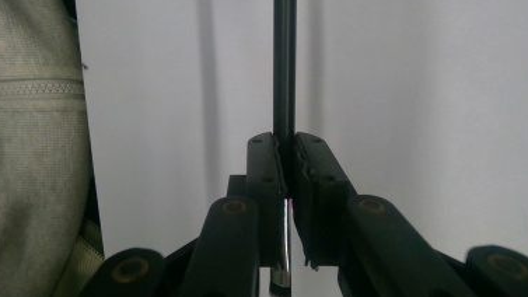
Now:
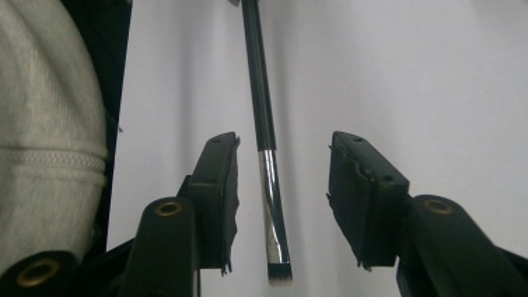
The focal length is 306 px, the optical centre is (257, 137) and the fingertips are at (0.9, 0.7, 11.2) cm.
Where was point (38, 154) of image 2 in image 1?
[8, 87]
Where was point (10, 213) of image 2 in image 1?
[1, 150]
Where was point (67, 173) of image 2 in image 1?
[45, 103]
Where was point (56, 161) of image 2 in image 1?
[29, 92]
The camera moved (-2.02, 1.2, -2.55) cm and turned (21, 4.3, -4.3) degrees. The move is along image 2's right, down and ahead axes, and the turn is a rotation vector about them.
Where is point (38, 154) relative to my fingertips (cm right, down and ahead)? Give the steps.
Same point in image 1: (8, 87)
Lens distortion: small
With the camera's turn undone = (8, 87) rotated by (-21, -4.3, 4.3) degrees = (-31, 180)
Shift in x = -31 - 38 = -69 px
Pixels from centre = -31 - 257 = -288 px
Depth = (focal length * move right - pixels from centre * move ahead) / shift = (306 * (-2.02) - (-288) * (-2.55)) / (-69) = (-618.12 - 734.4) / (-69) = -1352.52 / (-69) = 19.6 cm
Right of the camera ≈ -14.2 cm
Down from the camera ≈ 1.1 cm
Offset = (right, down, depth) - fingertips = (-14.2, 1.1, 19.6) - (0.9, 0.7, 11.2) = (-15.1, 0.4, 8.4) cm
Between the fingers? no
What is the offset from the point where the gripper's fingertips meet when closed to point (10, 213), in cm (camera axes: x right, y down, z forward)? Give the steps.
Same point in image 1: (1, 150)
Lens distortion: small
With the camera's turn undone = (1, 150) rotated by (-21, -4.3, 4.3) degrees = (-69, 251)
Shift in x = -69 - 10 = -79 px
Pixels from centre = -69 - 257 = -326 px
Depth = (focal length * move right - pixels from centre * move ahead) / shift = (306 * (-2.02) - (-326) * (-2.55)) / (-79) = (-618.12 - 831.3) / (-79) = -1449.42 / (-79) = 18.3 cm
Right of the camera ≈ -14.9 cm
Down from the camera ≈ 4.7 cm
Offset = (right, down, depth) - fingertips = (-14.9, 4.7, 18.3) - (0.9, 0.7, 11.2) = (-15.8, 4.0, 7.1) cm
Between the fingers? no
